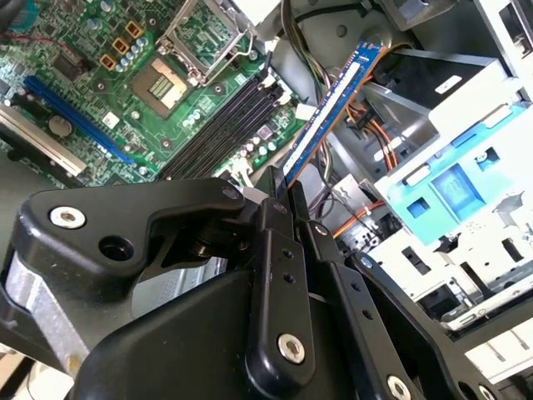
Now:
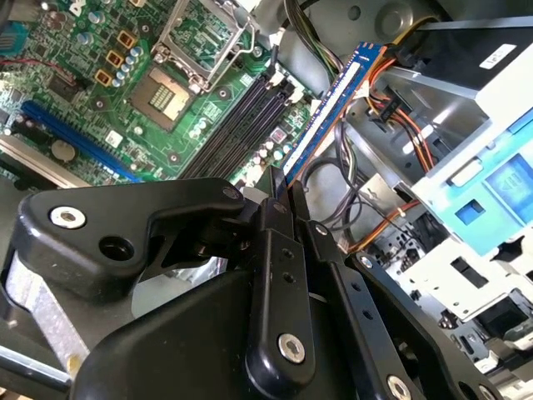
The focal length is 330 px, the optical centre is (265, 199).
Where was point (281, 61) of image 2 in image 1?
[273, 66]
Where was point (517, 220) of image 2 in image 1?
[455, 218]
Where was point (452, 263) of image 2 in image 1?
[403, 251]
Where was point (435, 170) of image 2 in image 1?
[393, 170]
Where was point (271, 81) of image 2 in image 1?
[263, 82]
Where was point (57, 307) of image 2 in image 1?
on the gripper
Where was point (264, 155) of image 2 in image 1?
[250, 149]
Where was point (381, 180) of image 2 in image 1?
[352, 180]
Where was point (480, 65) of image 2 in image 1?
[435, 90]
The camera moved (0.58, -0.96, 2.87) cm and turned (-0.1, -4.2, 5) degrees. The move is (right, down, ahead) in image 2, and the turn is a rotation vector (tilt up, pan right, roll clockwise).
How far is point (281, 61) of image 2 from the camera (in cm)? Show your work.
Match in image 1: (273, 66)
Lens distortion: small
With the camera's turn undone = (273, 66) rotated by (0.1, 4.2, -5) degrees = (286, 64)
Shift in x = 286 - 281 = 5 px, too small to triangulate
Estimated depth ≈ 27.0 cm
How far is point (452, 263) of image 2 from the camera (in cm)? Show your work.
Match in image 1: (403, 251)
Lens distortion: small
With the camera's turn undone = (403, 251) rotated by (0.1, 4.2, -5) degrees = (437, 238)
Shift in y = 238 - 263 = -25 px
Pixels from centre = 238 - 199 = 39 px
Depth = (focal length · move down - pixels from centre · move ahead) / shift = (330 · (-0.96) - 39 · 2.87) / (-25) = (-316.8 - 111.93) / (-25) = -428.73 / (-25) = 17.1 cm
